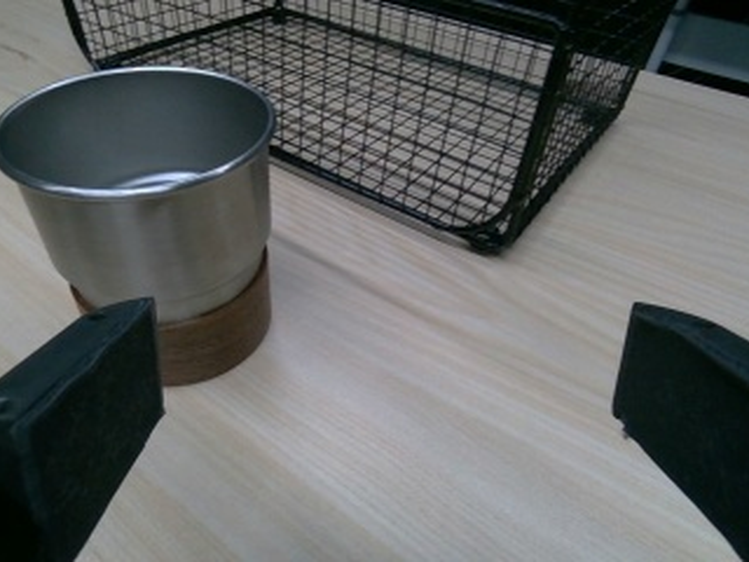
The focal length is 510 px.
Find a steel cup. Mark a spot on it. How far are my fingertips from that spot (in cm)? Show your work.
Where the fingertips would meet: at (376, 310), depth ≈ 11.2 cm
Steel cup: at (139, 211), depth ≈ 12.6 cm
Forward = object depth - fingertip depth = 12.6 - 11.2 = 1.4 cm
Right of the fingertips ≈ -5.8 cm
Down from the fingertips ≈ -2.4 cm
Distance = √(forward² + right² + down²) = √(1.4² + (-5.8)² + (-2.4)²) = 6.4 cm
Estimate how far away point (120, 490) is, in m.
0.15
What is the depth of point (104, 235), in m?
0.13
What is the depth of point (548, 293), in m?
0.23
